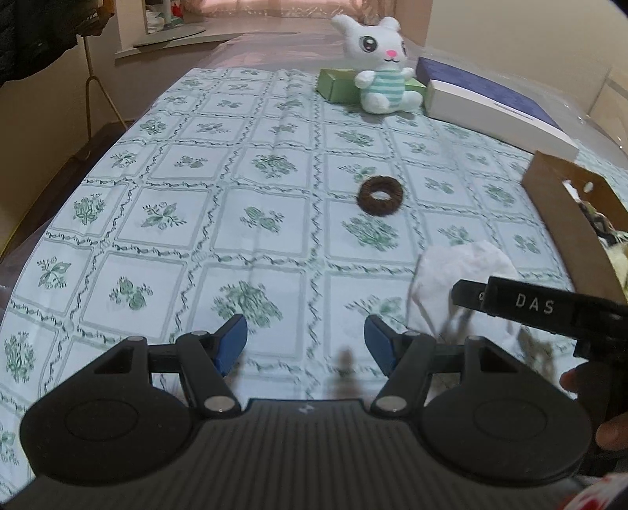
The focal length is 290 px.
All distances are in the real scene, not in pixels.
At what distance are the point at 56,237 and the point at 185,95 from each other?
0.33 metres

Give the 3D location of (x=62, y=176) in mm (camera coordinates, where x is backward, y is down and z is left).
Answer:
(-991, -342, 1151)

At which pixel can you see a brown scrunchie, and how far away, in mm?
[380,195], 300 mm

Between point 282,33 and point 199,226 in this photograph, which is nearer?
point 199,226

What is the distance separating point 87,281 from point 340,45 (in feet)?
3.06

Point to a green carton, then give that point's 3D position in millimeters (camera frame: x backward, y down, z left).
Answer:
(334,84), at (-431, -271, -46)

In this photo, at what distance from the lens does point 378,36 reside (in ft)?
1.17

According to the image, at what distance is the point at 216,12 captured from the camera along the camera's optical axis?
1.40 meters

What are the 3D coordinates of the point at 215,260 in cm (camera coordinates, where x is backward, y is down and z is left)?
(-23.3, 0.9, 7.5)

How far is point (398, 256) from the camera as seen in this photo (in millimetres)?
250

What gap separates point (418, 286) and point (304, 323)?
99 millimetres

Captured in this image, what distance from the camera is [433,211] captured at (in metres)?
0.29

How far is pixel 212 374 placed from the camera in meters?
0.07

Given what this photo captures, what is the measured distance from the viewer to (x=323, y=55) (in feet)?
2.14

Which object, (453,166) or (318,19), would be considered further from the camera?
(318,19)

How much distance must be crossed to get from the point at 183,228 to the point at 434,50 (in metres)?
1.28

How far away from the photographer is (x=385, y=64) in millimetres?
376

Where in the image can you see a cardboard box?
(565, 220)

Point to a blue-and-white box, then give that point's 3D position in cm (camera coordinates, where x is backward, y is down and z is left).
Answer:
(491, 106), at (-40.7, -25.8, -33.4)

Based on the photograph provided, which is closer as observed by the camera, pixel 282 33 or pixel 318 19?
pixel 282 33

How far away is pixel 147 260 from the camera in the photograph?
226 mm
